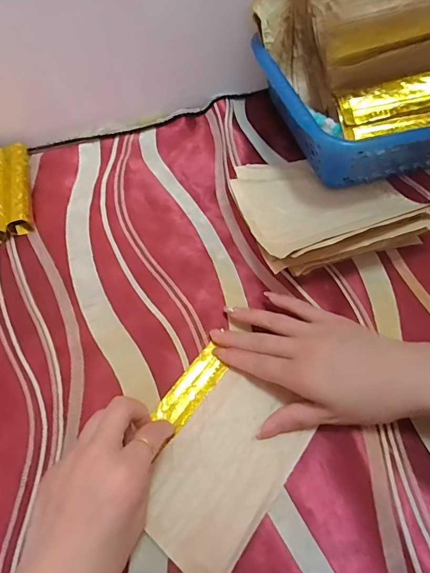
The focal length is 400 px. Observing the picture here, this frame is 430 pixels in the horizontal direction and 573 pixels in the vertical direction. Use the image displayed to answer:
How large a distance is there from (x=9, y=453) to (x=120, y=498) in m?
0.127

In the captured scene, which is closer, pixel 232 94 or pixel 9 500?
pixel 9 500

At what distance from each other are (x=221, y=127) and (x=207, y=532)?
417mm

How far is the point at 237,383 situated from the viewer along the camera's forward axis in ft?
1.103

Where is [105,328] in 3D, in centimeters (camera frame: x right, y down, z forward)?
(-9.9, 3.7, 36.5)

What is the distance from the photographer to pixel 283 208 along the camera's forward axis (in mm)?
403

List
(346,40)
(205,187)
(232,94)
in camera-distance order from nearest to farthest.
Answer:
1. (346,40)
2. (205,187)
3. (232,94)

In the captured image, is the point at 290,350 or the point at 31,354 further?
the point at 31,354

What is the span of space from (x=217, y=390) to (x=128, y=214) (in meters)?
0.218

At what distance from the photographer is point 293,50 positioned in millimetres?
435

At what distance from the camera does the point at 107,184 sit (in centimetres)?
46.0

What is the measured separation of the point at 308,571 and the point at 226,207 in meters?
0.318

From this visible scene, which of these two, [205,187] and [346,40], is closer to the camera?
[346,40]

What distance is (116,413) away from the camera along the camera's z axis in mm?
276

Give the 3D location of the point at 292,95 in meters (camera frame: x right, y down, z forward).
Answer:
(0.076, -0.189, 0.381)

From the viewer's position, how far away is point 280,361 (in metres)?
0.311

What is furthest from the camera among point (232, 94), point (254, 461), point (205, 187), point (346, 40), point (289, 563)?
point (232, 94)

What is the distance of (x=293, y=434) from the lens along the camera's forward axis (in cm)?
31.3

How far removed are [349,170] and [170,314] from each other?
0.226 metres

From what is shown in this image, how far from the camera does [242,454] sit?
0.310 metres

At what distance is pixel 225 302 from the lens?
0.373 metres

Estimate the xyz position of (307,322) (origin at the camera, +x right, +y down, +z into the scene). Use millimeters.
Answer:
(75, 28, 327)

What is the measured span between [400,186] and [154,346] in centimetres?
31.1
